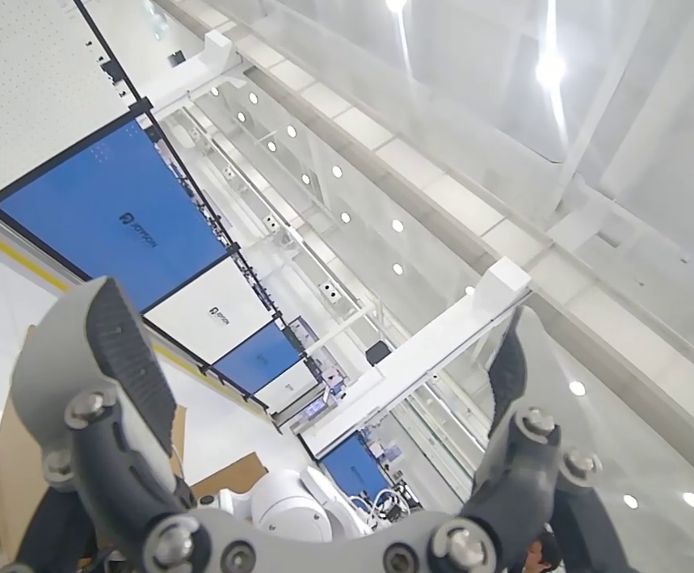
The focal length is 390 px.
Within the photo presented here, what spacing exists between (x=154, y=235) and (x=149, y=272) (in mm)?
342

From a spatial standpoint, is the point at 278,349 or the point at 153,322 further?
the point at 278,349

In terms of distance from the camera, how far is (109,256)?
253.2 centimetres

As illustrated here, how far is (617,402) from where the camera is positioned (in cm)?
525.5

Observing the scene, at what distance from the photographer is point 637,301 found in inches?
187.73

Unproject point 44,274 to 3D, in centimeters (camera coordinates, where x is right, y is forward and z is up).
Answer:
(-189.8, 223.5, 7.8)

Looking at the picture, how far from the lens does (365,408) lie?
5.627 metres

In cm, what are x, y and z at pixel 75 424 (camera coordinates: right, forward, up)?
(-5.4, 7.1, -2.7)

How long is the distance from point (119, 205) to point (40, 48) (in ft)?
3.063

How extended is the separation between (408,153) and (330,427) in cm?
443.8

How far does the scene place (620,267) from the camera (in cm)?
486.5

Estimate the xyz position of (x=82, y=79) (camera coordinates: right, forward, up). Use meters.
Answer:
(-1.338, 1.813, 1.054)

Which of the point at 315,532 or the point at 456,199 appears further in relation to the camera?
the point at 456,199

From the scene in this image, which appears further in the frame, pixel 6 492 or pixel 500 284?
pixel 500 284

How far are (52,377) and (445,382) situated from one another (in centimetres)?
758.0

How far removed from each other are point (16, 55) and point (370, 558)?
7.971 ft

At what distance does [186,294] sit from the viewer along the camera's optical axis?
317.4cm

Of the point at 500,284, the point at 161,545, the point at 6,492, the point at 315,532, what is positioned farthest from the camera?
the point at 500,284

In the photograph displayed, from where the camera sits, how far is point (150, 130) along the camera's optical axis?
2.185 metres

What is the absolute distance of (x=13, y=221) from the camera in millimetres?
2024

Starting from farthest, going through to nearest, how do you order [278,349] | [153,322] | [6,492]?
[278,349] → [153,322] → [6,492]

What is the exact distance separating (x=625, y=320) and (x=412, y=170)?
353.1cm

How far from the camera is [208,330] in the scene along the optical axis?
3613 mm
